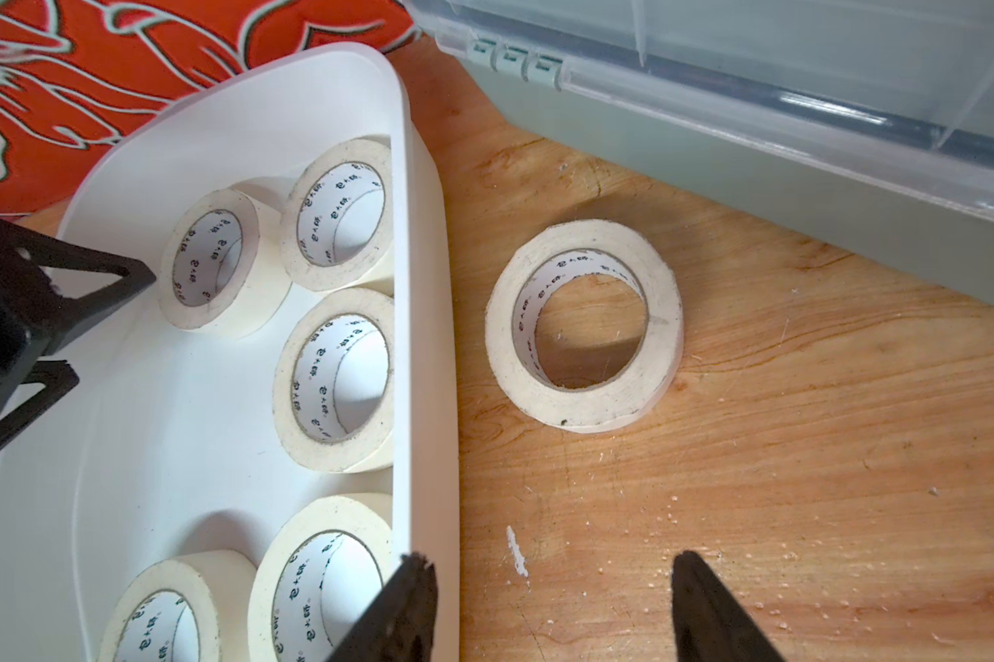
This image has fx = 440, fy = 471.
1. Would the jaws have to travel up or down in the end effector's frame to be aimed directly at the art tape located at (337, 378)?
Down
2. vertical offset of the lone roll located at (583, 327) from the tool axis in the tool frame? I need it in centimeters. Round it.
Down 4 centimetres
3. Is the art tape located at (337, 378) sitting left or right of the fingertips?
Left
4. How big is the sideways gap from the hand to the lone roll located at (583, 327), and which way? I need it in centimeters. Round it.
Right 2 centimetres
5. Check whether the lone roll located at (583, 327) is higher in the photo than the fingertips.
Yes
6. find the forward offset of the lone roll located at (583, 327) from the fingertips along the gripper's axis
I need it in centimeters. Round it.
20 centimetres
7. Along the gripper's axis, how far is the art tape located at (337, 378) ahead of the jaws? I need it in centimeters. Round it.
22 centimetres
